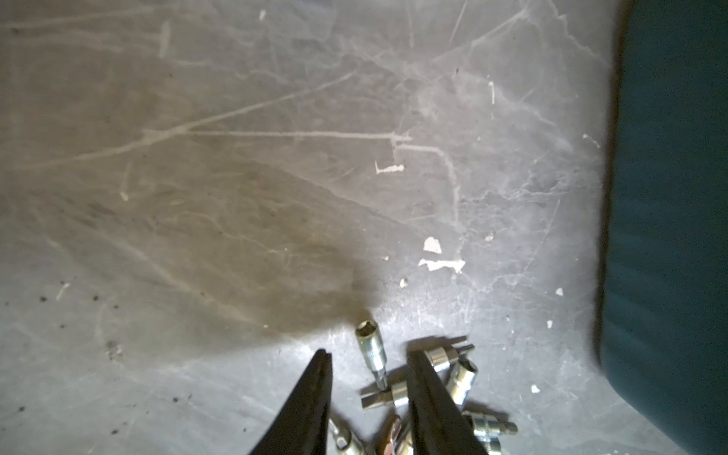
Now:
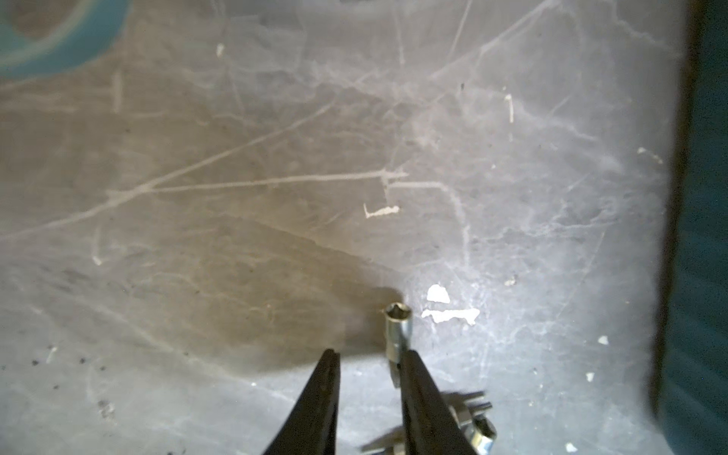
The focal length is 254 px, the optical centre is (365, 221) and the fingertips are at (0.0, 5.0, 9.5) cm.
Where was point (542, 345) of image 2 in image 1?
[514, 295]
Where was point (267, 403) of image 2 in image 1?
[276, 346]
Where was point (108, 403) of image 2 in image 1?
[117, 344]
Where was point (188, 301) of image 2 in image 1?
[210, 241]
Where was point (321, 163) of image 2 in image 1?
[341, 122]
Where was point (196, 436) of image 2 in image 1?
[204, 380]
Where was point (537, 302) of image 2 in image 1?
[510, 256]
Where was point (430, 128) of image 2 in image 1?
[432, 102]
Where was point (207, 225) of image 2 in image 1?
[236, 169]
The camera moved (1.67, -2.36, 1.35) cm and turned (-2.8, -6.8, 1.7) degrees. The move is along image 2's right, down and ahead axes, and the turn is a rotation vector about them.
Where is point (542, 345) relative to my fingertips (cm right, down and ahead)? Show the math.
Match in image 1: (514, 295)
Lens distortion: small
Corrected for the turn = (514, 295) rotated by (2.8, 6.8, -1.7) degrees = (558, 282)
Disparity in y = 282 − 345 = -63 px
Pixels from centre = 282 − 221 = 61 px
Depth = (focal length × move down − pixels from centre × move ahead) ÷ disparity = (254 × (-2.36) − 61 × 1.35) ÷ (-63) = (-599.44 − 82.35) ÷ (-63) = -681.79 ÷ (-63) = 10.8 cm
Right of the camera ≈ 7.5 cm
Down from the camera ≈ 5.0 cm
From the fingertips = (right, down, depth) − fingertips = (7.5, 5.0, 10.8) − (0.0, 5.0, 9.5) = (7.5, 0.0, 1.3) cm
Between the fingers? no
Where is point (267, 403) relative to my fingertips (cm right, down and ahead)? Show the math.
Match in image 1: (276, 346)
Lens distortion: small
Corrected for the turn = (276, 346) rotated by (2.8, 6.8, -1.7) degrees = (314, 329)
Disparity in y = 329 − 403 = -74 px
Pixels from centre = 329 − 221 = 108 px
Depth = (focal length × move down − pixels from centre × move ahead) ÷ disparity = (254 × (-2.36) − 108 × 1.35) ÷ (-74) = (-599.44 − 145.8) ÷ (-74) = -745.24 ÷ (-74) = 10.1 cm
Right of the camera ≈ -3.9 cm
Down from the camera ≈ 6.8 cm
From the fingertips = (right, down, depth) − fingertips = (-3.9, 6.8, 10.1) − (0.0, 5.0, 9.5) = (-3.9, 1.8, 0.6) cm
Between the fingers? no
